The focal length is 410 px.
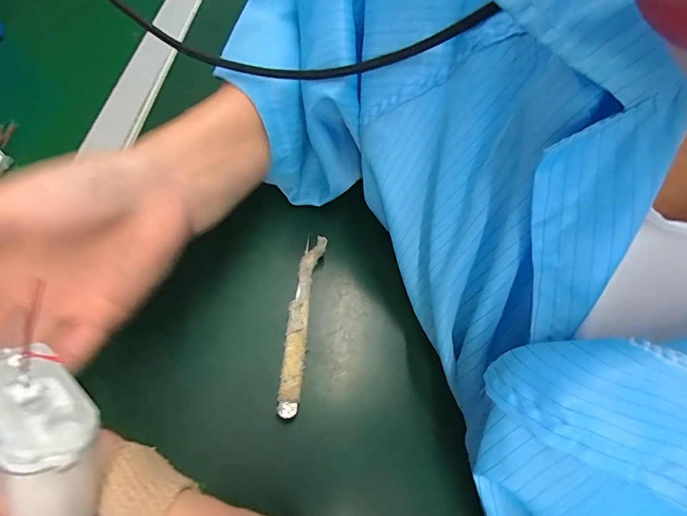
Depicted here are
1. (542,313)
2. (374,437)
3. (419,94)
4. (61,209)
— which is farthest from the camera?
(374,437)

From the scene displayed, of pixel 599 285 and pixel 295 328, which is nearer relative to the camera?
pixel 599 285

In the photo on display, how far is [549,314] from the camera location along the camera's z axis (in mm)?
154

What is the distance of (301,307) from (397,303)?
0.220 feet

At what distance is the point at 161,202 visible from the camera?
7.98 inches

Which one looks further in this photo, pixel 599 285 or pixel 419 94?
pixel 419 94

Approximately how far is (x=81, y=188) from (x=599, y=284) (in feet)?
0.702

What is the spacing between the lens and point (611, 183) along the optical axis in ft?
0.460

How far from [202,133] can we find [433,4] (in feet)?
0.466

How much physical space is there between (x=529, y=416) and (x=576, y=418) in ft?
0.048

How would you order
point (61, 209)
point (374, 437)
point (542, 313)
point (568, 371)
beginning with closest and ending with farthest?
point (568, 371)
point (542, 313)
point (61, 209)
point (374, 437)

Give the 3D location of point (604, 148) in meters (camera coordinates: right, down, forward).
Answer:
(0.089, -0.038, 0.139)

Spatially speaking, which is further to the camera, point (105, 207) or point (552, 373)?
point (105, 207)

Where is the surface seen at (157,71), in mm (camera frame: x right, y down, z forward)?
(-185, -185, 405)

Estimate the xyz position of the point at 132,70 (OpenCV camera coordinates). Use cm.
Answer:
(-20.9, -18.6, 40.4)

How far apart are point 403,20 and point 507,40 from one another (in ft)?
0.194

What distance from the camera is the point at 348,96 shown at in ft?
0.806

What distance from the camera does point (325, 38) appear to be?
0.245 m

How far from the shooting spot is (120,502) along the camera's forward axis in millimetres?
125

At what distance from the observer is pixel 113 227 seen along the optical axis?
191 mm

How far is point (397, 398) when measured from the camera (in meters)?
0.368

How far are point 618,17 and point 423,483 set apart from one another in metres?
0.310

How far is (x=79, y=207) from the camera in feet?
0.589
